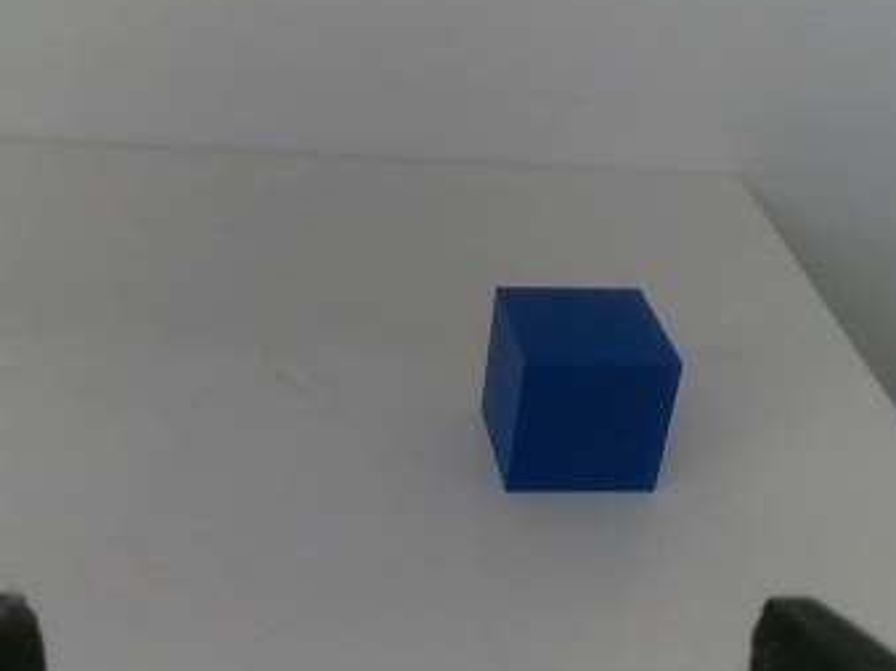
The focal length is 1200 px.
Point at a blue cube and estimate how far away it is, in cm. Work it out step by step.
Position in the image: (584, 364)
Opposite edges: (581, 290), (581, 489)
Span in pixels = 489 - 290 = 199 px
Real span ≈ 6.8 cm
Depth = focal length * real span / span in pixels = 1200 * 6.8 / 199 = 41.0 cm
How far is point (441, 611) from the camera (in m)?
0.357
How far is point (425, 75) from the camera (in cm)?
63.5
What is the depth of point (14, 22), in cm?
62.5
